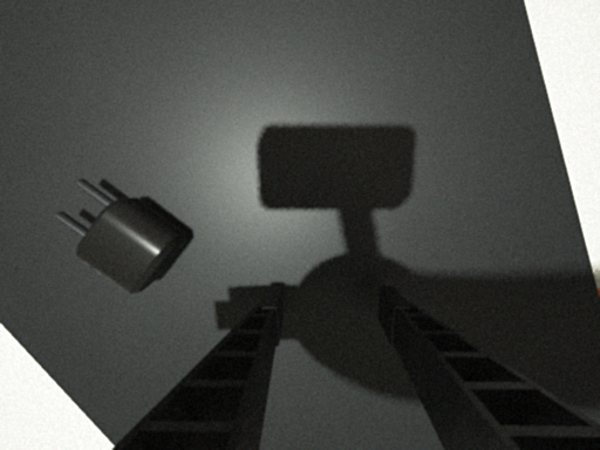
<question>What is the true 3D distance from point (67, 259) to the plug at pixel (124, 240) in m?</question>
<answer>0.055</answer>
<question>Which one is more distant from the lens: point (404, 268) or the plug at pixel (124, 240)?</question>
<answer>point (404, 268)</answer>
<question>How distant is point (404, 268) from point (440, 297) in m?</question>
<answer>0.027</answer>
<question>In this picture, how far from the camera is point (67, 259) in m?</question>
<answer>0.118</answer>
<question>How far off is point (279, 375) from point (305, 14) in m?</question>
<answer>0.185</answer>
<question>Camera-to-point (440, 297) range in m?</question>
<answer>0.126</answer>
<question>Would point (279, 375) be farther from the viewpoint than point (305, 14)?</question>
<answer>Yes.</answer>
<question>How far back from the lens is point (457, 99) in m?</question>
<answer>0.105</answer>
